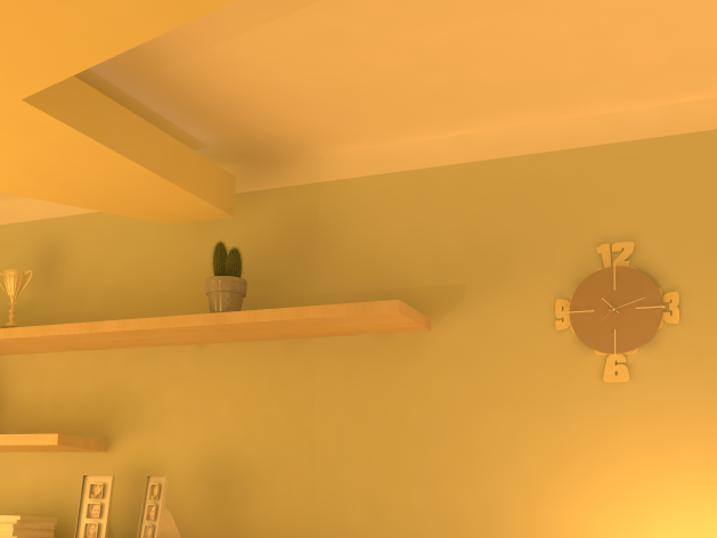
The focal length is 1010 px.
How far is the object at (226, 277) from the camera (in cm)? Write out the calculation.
Edges: (222, 241), (228, 311)
Actual size ~ 24.5 cm
Size in the image = sqrt((228 - 222)**2 + (311 - 241)**2) = 70 px
Depth = focal length * actual size / size in the image = 1010 * 24.5 / 70 = 353.5 cm
